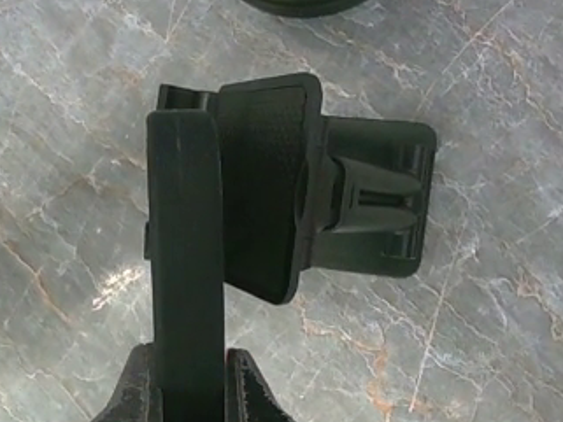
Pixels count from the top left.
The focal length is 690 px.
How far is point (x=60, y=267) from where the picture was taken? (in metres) around 0.358 metres
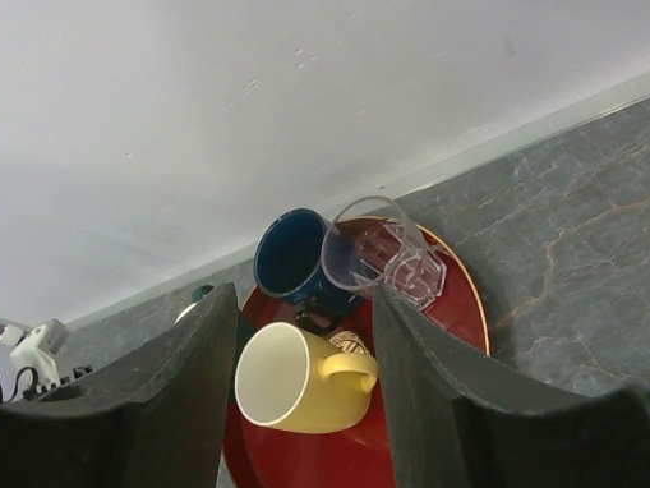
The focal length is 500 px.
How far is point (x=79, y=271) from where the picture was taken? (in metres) around 0.751 metres
